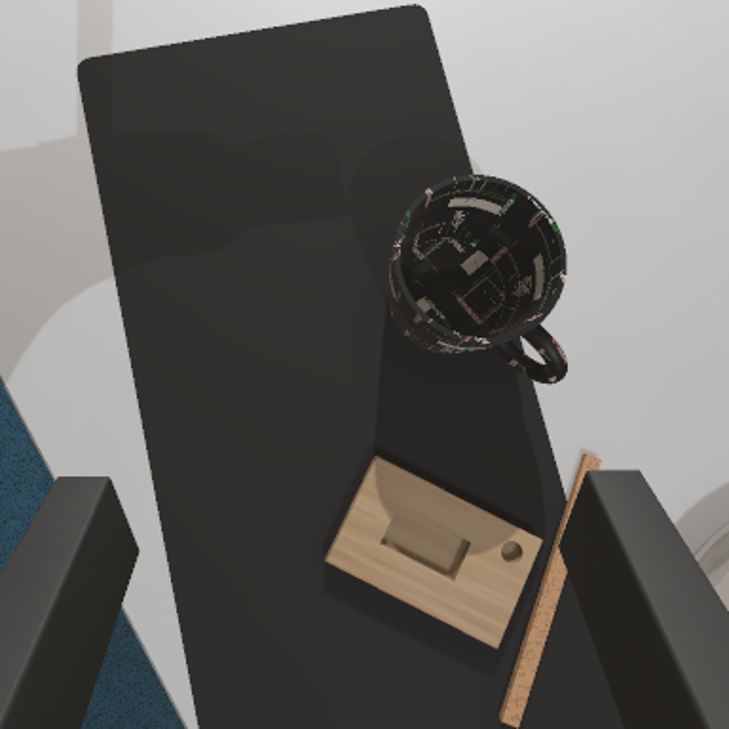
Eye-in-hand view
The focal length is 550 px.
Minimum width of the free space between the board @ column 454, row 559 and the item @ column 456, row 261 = 6.6 centimetres
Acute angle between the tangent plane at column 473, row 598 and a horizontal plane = 0°
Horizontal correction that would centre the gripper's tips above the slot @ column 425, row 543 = 6.6 centimetres
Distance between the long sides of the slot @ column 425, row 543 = 2.2 centimetres
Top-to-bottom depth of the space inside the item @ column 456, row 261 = 6.1 centimetres
